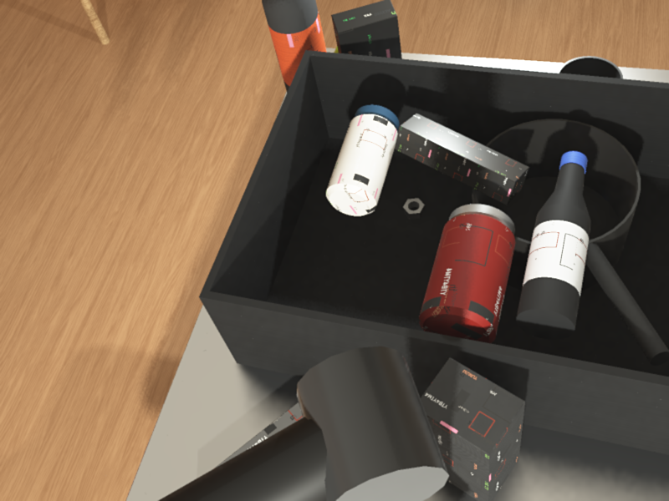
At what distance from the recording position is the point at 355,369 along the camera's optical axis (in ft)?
1.311

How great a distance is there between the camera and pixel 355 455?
1.234ft

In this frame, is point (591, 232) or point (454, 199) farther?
point (454, 199)

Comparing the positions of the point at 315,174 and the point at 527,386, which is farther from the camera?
the point at 315,174

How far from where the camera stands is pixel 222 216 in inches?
81.47

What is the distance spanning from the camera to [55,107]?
7.879 feet

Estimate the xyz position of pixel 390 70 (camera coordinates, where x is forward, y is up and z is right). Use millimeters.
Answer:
(1070, 241, 75)

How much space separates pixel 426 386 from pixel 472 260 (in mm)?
164

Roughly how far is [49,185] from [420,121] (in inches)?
59.68

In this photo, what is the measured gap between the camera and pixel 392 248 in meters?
1.095

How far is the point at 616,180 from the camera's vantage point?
3.392 ft

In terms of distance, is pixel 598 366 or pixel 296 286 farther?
pixel 296 286

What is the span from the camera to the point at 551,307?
81.2 cm

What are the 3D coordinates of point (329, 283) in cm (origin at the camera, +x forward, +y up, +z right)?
(107.9, -4.5, -0.6)

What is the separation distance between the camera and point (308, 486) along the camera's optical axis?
38.7 centimetres

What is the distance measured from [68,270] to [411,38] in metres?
1.159

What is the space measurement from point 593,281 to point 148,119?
1.618 meters

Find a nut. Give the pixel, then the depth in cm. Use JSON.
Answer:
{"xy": [414, 213], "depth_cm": 110.6}
